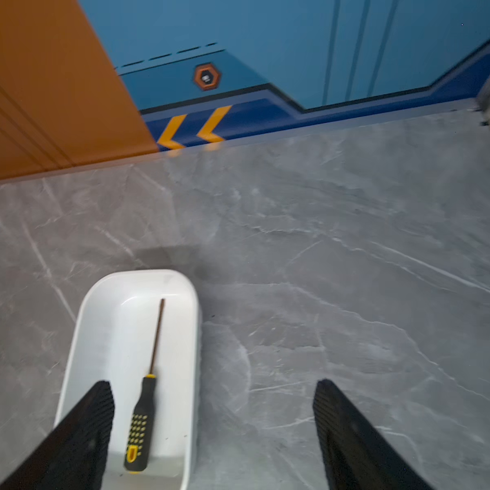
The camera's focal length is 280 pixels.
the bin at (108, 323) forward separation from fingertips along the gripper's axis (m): 0.25
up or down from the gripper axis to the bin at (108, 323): down
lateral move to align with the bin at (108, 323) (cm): 17 to the left
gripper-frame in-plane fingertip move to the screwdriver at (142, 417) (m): 0.10 to the left; 0.24 down
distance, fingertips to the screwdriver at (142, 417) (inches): 12
